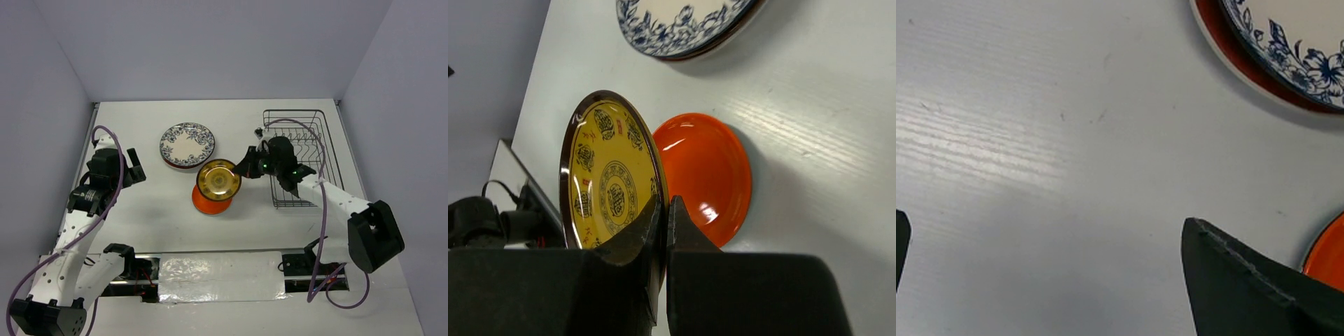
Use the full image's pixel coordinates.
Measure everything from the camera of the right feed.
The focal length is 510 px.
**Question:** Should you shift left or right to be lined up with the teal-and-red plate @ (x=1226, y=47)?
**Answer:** Right.

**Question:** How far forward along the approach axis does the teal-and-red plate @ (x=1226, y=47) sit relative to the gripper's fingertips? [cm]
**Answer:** 18.3 centimeters.

